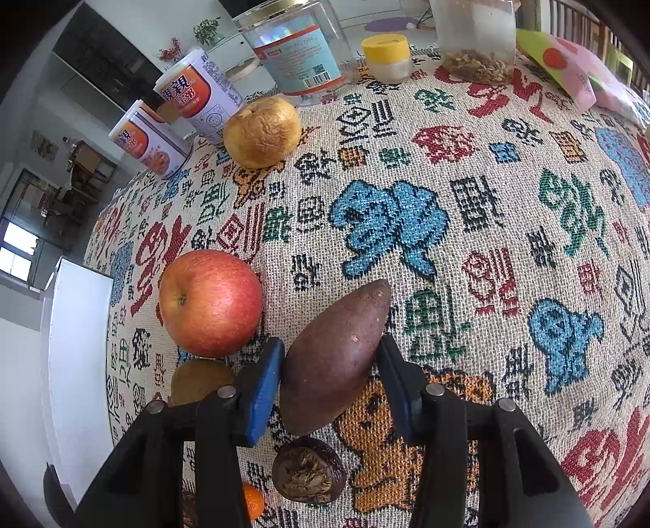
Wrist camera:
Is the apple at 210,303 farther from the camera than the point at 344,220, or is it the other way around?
the point at 344,220
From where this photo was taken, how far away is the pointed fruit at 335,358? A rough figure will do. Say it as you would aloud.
eleven centimetres
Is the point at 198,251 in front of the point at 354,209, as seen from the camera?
yes
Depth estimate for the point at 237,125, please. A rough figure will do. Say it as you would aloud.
seventeen centimetres
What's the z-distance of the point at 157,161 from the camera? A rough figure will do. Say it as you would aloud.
twenty-five centimetres
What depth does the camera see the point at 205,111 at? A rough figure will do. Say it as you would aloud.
nineteen centimetres
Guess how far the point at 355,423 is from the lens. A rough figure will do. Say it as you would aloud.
twelve centimetres
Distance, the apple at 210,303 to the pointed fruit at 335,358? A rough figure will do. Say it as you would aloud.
seven centimetres
